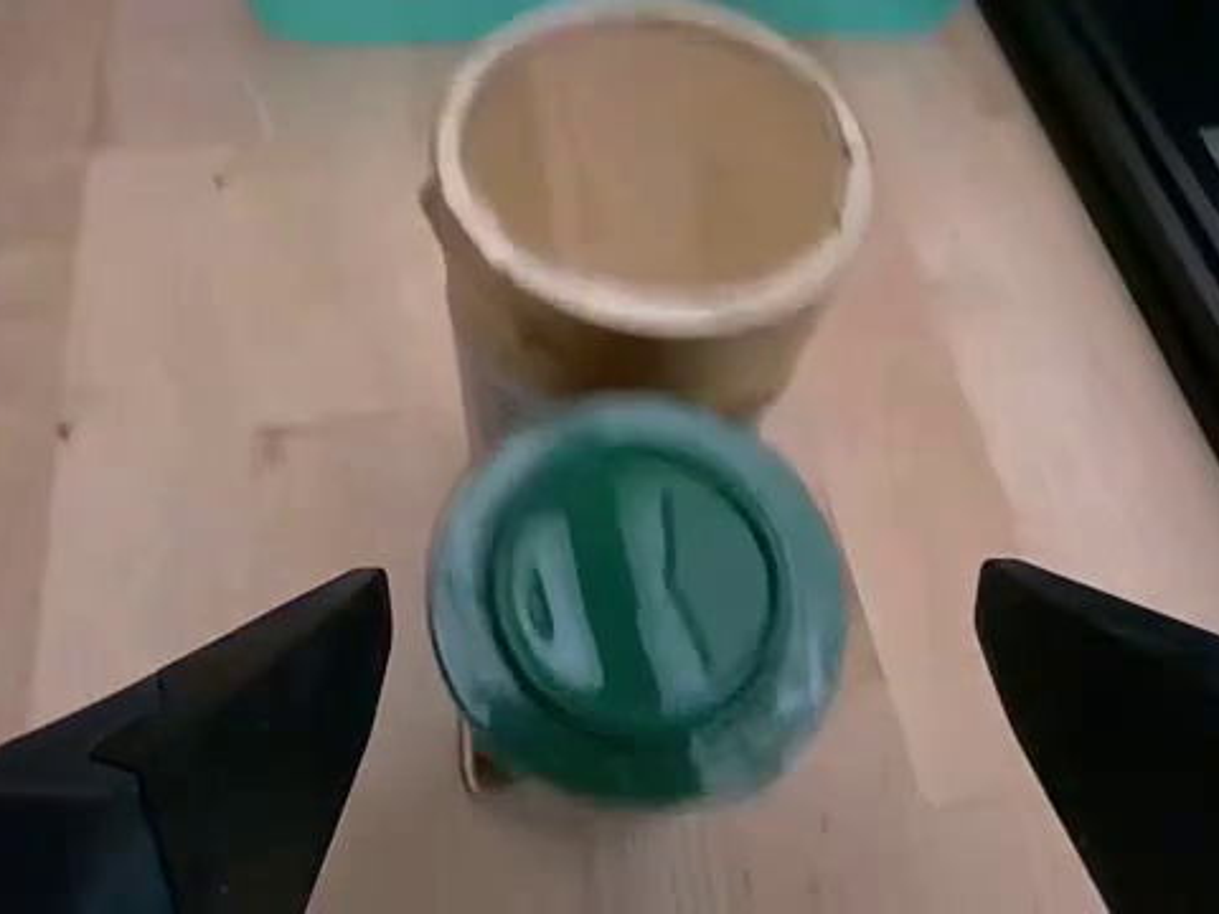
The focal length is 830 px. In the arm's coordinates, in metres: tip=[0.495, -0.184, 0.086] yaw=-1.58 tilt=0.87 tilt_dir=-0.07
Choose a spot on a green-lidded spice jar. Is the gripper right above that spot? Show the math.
Green-lidded spice jar: at (641, 610)
Spot straight below the gripper: (676, 601)
Gap right in the picture ≈ -0.007 m
Gap up in the picture ≈ -0.009 m
Picture right, in the arm's axes = (cos(yaw), sin(yaw)) = (cos(-1.58), sin(-1.58)) = (-0.009, -1.000)
Picture up, in the arm's axes = (-sin(yaw), cos(yaw)) = (1.000, -0.009)
Move = gap right × picture right + gap up × picture up = -0.007 × (-0.009, -1.000) + (-0.009) × (1.000, -0.009) = (-0.009, 0.007) m
New position = tip + move = (0.495, -0.184) + (-0.009, 0.007) = (0.486, -0.177) m
Distance to move = √((-0.009)² + 0.007²) = 0.011 m
Lined up (within 0.02 m)? 0.011 < 0.02, so yes
